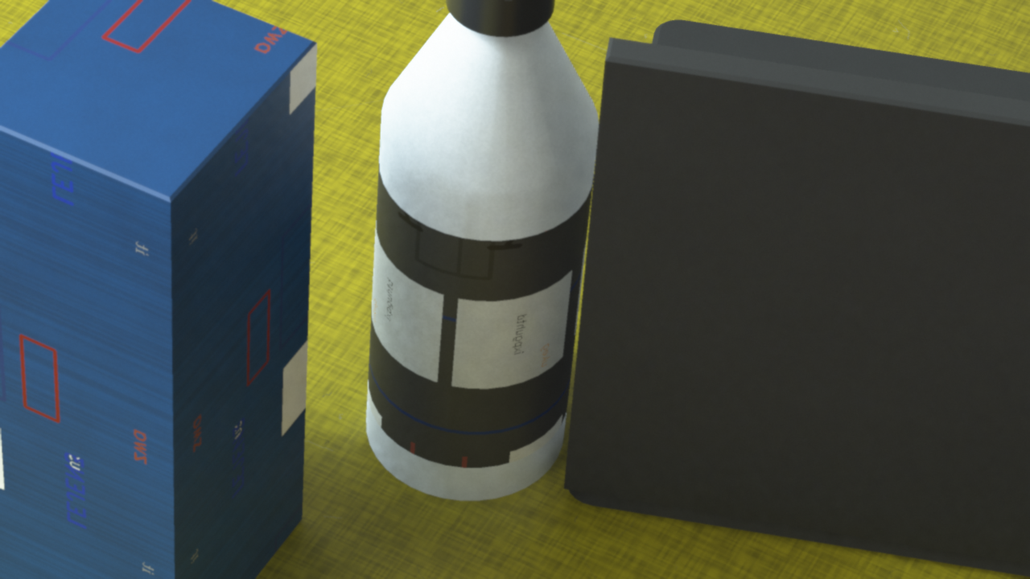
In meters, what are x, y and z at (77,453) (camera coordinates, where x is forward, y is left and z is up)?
(0.888, 0.119, -0.045)

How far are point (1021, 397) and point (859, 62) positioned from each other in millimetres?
250

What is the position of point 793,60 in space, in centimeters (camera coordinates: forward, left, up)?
(113.1, -9.7, 8.0)

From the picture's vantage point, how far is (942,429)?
928 millimetres

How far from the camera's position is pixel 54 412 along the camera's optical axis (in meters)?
0.882

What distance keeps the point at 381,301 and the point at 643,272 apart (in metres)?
0.100

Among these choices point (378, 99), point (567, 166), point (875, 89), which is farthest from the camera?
point (378, 99)

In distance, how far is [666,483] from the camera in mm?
975

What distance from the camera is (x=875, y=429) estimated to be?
36.76 inches

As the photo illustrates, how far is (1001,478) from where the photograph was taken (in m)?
0.943

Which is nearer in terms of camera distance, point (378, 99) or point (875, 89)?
point (875, 89)

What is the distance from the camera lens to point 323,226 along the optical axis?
107.4 cm

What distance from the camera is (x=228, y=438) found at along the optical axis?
0.900 meters

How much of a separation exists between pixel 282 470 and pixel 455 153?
0.378 feet

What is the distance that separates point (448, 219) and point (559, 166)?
3.5 cm

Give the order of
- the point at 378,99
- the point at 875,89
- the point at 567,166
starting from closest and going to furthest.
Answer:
the point at 875,89 < the point at 567,166 < the point at 378,99

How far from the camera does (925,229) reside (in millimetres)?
855

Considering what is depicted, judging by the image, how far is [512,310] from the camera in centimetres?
93.6

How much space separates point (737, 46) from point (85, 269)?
0.362 meters

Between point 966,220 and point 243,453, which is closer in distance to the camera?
point 966,220

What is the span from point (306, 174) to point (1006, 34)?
1.238 feet

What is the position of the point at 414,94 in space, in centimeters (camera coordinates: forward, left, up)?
(90.6, 2.8, 5.4)
